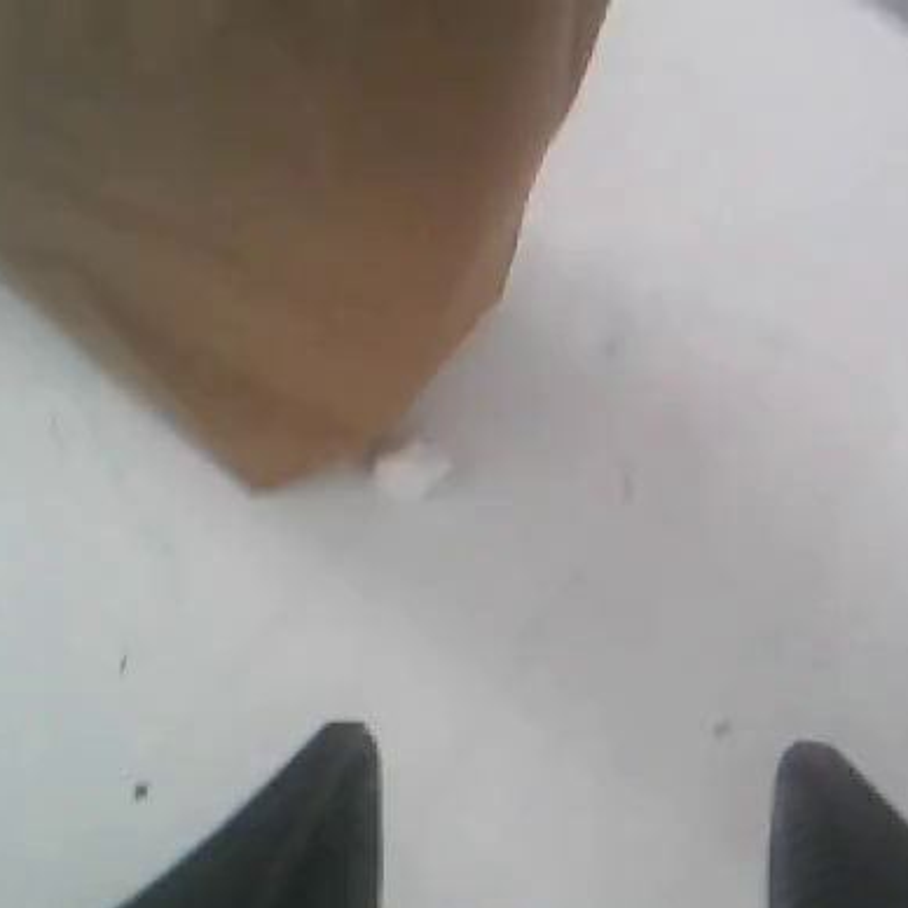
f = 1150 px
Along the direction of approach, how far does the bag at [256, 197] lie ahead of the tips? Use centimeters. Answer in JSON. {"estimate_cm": 16.2}
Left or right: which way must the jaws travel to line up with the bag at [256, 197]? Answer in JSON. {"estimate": "left"}
